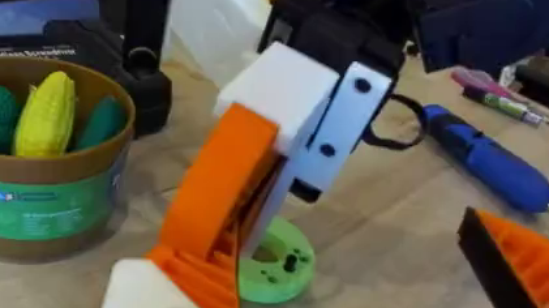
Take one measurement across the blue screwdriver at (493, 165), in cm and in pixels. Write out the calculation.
Physical size: about 4.4 cm
Edges: (482, 182), (504, 149)
Apparent size = sqrt((504 - 482)^2 + (182 - 149)^2) = 40 px
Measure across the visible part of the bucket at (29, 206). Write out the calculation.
Physical size: about 15.2 cm
Edges: (5, 256), (27, 58)
Apparent size = sqrt((27 - 5)^2 + (256 - 58)^2) = 199 px
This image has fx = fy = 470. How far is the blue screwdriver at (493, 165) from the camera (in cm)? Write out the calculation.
Depth = focal length * physical size / apparent size = 470 * 4.4 / 40 = 51.7 cm
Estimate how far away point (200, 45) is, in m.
0.278
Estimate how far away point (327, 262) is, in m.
0.407
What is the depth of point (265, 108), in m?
0.165
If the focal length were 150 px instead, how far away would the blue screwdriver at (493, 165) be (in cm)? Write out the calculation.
Depth = focal length * physical size / apparent size = 150 * 4.4 / 40 = 16.5 cm
